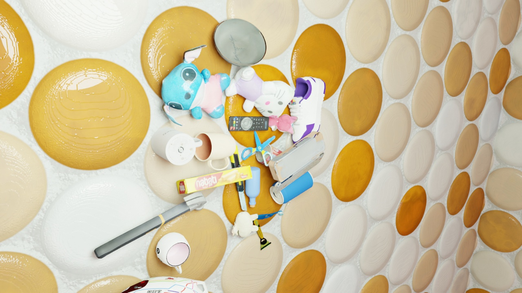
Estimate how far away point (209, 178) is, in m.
1.052
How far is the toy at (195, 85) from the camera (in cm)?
99.1
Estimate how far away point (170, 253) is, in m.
1.031
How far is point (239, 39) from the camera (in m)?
1.020
